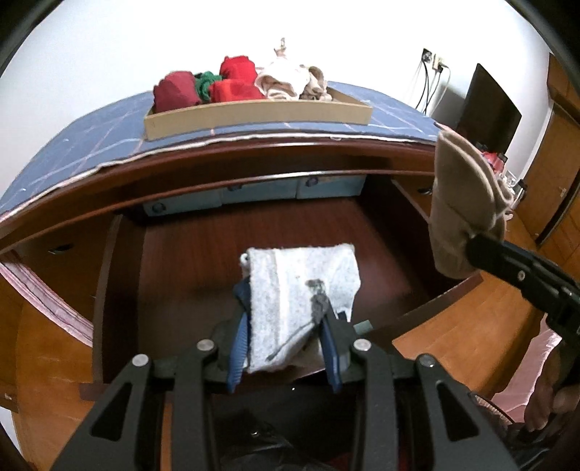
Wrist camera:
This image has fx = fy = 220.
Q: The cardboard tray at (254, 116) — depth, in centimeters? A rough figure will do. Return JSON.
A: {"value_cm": 23}
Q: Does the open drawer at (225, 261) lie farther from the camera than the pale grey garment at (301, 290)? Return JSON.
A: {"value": true}
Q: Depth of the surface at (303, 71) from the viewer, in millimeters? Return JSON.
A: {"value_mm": 299}
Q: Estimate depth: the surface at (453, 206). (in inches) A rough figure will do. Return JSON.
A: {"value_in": 4}
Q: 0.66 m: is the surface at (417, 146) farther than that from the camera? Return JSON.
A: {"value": false}
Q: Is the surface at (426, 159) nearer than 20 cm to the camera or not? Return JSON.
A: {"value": false}
